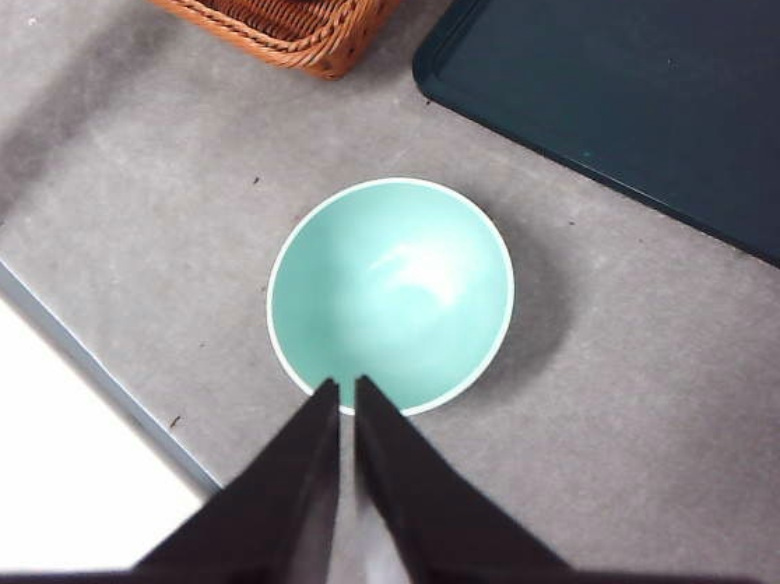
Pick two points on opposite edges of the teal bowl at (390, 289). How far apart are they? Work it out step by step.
True size ≈ 12.1 cm
Edges: (267, 296), (512, 296)
Apparent size = 512 - 267 = 245 px
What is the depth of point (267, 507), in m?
0.077
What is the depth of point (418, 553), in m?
0.068
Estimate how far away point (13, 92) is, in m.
0.521
